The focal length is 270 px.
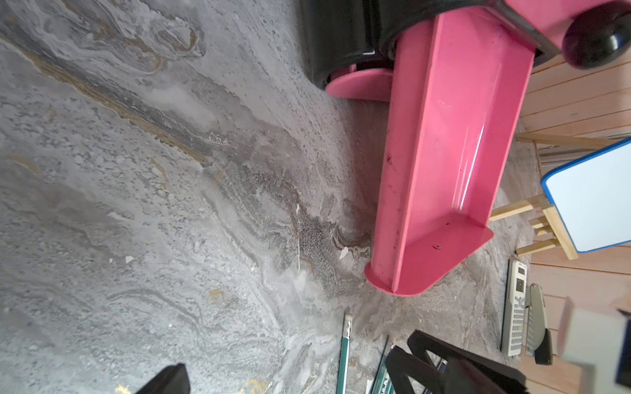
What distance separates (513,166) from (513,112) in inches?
13.66

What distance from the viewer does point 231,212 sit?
6.88 inches

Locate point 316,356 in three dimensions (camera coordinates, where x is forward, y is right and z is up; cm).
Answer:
(21.3, 0.1, -12.2)

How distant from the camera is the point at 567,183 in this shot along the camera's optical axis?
1.177ft

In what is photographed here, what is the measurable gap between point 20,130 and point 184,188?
0.222ft

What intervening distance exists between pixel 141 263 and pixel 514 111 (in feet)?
1.030

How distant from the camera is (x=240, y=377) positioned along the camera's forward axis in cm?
17.3

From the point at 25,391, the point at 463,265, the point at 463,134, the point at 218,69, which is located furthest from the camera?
the point at 463,265

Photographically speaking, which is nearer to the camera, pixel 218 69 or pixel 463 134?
pixel 218 69

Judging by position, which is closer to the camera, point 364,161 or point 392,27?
point 392,27

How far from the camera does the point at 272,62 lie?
0.200 m

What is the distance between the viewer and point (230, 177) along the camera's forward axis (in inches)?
6.92

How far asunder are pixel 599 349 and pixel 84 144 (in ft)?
0.852

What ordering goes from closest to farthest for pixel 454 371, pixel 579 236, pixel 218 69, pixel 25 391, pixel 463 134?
pixel 454 371
pixel 25 391
pixel 218 69
pixel 463 134
pixel 579 236

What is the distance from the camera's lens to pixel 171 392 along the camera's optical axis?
0.256ft

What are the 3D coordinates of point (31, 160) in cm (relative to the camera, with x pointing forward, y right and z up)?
(11.9, -12.3, 1.5)

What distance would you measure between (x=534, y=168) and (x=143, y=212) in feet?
2.555

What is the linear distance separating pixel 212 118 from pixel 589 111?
75.2 cm

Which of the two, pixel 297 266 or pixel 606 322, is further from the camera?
pixel 297 266

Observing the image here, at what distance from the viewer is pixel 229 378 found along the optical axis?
16.8cm

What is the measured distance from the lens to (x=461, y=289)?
387mm

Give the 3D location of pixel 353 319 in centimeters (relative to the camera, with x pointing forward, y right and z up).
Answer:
(24.2, 3.4, -10.6)

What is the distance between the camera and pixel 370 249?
26.0 centimetres
